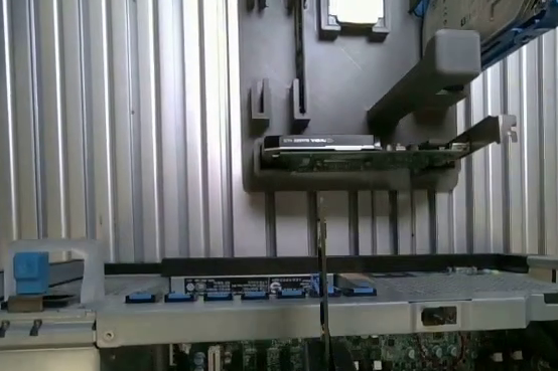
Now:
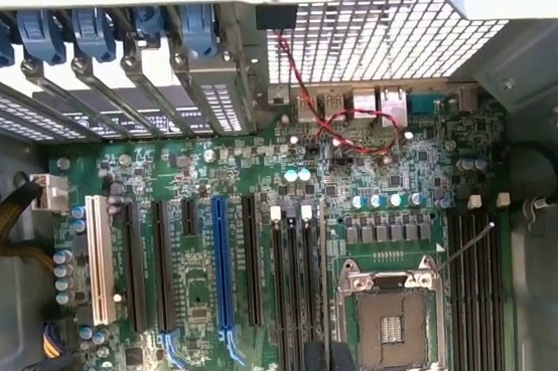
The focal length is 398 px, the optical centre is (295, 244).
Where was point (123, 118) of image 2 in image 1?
hidden
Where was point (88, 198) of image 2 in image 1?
[210, 354]
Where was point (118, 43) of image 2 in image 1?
hidden
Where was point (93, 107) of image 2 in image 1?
hidden
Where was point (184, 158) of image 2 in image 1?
hidden
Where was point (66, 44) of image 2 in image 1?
hidden
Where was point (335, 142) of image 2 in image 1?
hidden
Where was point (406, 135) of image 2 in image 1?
hidden
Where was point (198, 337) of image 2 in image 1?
out of view
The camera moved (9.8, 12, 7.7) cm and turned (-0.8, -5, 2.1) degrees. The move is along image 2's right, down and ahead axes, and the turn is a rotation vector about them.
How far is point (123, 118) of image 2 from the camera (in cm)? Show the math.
Same point in image 1: hidden, so can't triangulate
Depth by eye ≈ 22.8 cm
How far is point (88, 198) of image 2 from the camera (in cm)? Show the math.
Same point in image 1: (210, 354)
Lens distortion: small
Corrected for the turn = (210, 354) rotated by (0.8, 5, -2.1) degrees = (250, 349)
Parallax in x = 250 − 88 = 162 px
Pixels from centre = 250 − 295 = -45 px
Depth = (focal length × move right − pixels from centre × move ahead) ÷ parallax = (398 × 9.8 − (-45) × 7.7) ÷ 162 = (3900.4 − (-346.5)) ÷ 162 = 4246.9 ÷ 162 = 26.2 cm
